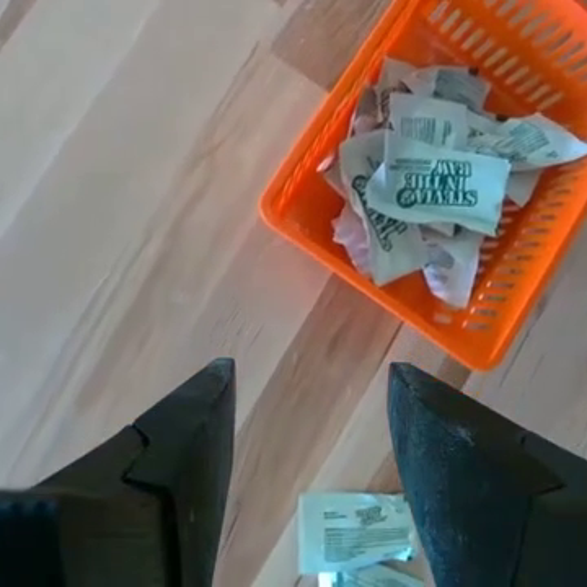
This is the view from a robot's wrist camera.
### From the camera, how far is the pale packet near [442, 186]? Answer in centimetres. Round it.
It's about 22 cm away.

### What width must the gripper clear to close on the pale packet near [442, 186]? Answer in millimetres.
Best guess: 30 mm.

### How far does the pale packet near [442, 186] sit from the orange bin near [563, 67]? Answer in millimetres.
Straight line: 90 mm.

